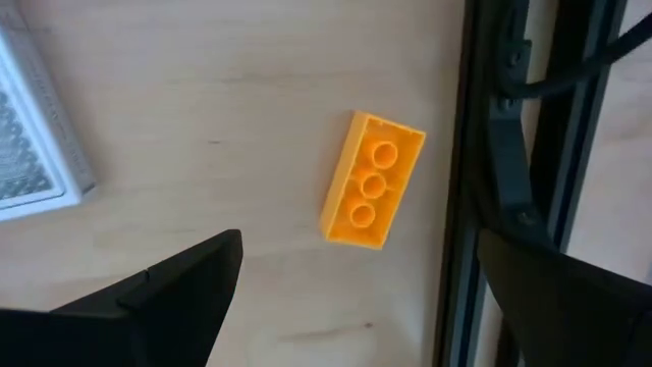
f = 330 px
- width of the block near (383, 144): 36 mm.
- the block near (383, 144) max extent: 66 mm.
- the block near (383, 144) camera distance: 161 mm.
